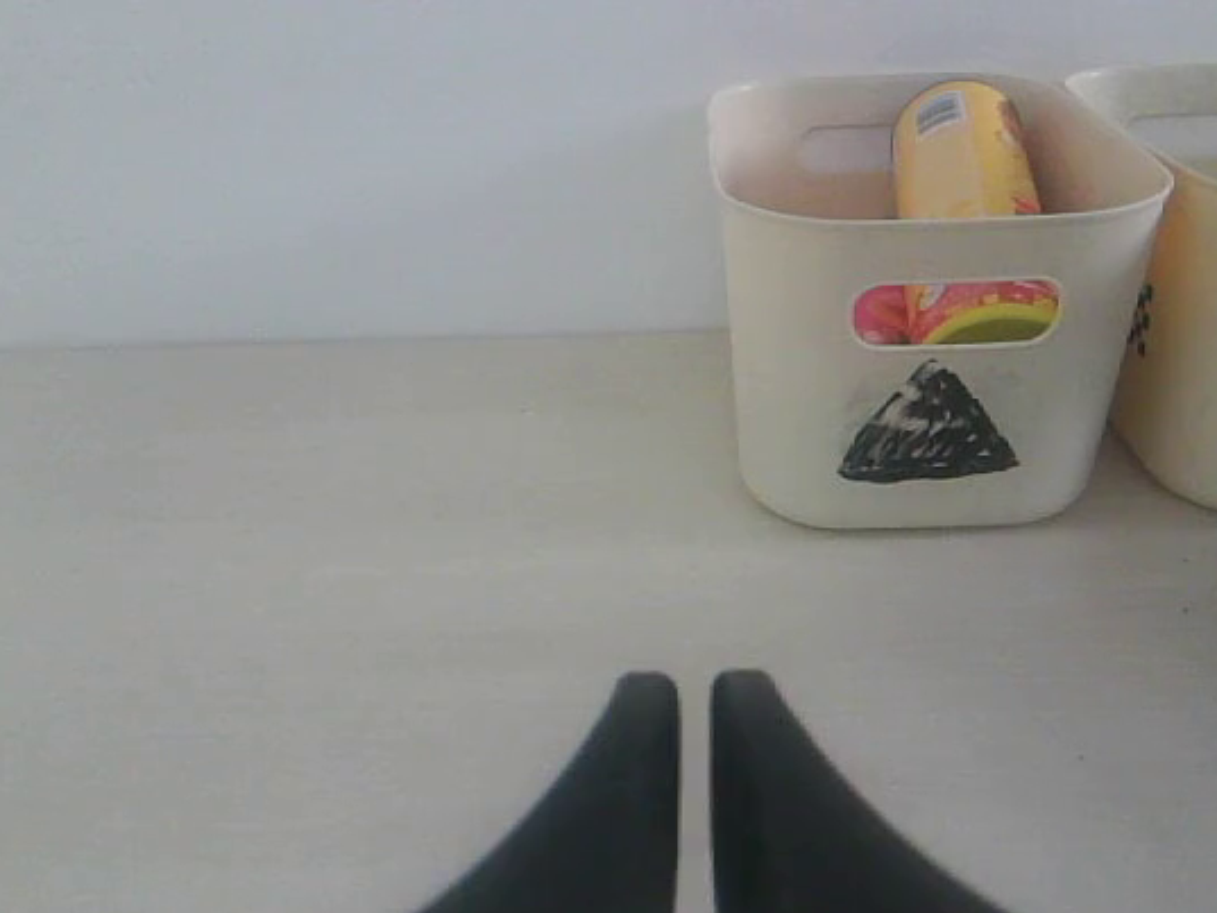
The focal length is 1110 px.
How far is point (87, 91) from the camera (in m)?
0.609
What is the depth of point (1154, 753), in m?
0.382
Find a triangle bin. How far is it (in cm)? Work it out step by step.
Pixel: (771, 340)
Endpoints: (728, 302), (1134, 302)
Size in pixels = 1134 - 728 = 406 px
Real size ≈ 15.9 cm
Depth = focal length × real size / size in pixels = 1110 × 15.9 / 406 = 43.5 cm
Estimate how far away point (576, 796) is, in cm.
8.9
